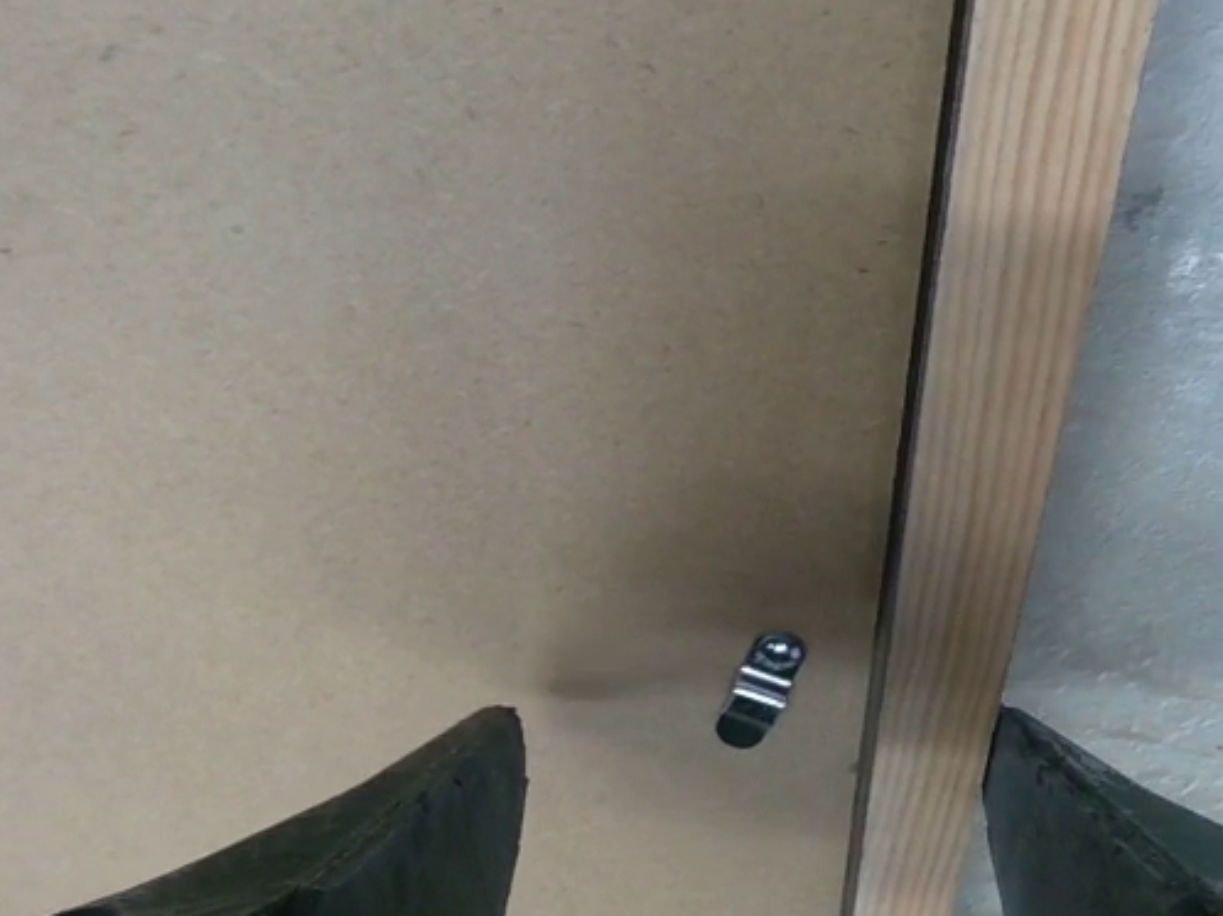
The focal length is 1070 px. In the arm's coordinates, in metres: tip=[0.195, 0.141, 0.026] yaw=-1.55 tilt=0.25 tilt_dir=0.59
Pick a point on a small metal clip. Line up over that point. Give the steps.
Small metal clip: at (764, 676)
Going straight down, the gripper lands at: (761, 696)
Gap right in the picture ≈ 0.000 m
Gap up in the picture ≈ 0.004 m
Picture right, in the arm's axes = (cos(yaw), sin(yaw)) = (cos(-1.55), sin(-1.55)) = (0.021, -1.000)
Picture up, in the arm's axes = (-sin(yaw), cos(yaw)) = (1.000, 0.021)
Move = gap right · picture right + gap up · picture up = 0.000 · (0.021, -1.000) + 0.004 · (1.000, 0.021) = (0.004, 0.000) m
New position = tip + move = (0.195, 0.141) + (0.004, 0.000) = (0.199, 0.141) m
Length of the move = √(0.004² + 0.000²) = 0.004 m
Already lined up (within 0.02 m)? 0.004 < 0.02, so yes
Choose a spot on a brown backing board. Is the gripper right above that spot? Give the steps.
Brown backing board: at (308, 291)
Going straight down, the gripper lands at: (761, 696)
Gap right in the picture ≈ -0.056 m
Gap up in the picture ≈ 0.058 m
Picture right, in the arm's axes = (cos(yaw), sin(yaw)) = (cos(-1.55), sin(-1.55)) = (0.021, -1.000)
Picture up, in the arm's axes = (-sin(yaw), cos(yaw)) = (1.000, 0.021)
Move = gap right · picture right + gap up · picture up = -0.056 · (0.021, -1.000) + 0.058 · (1.000, 0.021) = (0.057, 0.057) m
New position = tip + move = (0.195, 0.141) + (0.057, 0.057) = (0.252, 0.198) m
Length of the move = √(0.057² + 0.057²) = 0.081 m
Lined up (within 0.02 m)? 0.081 ≥ 0.02, so no
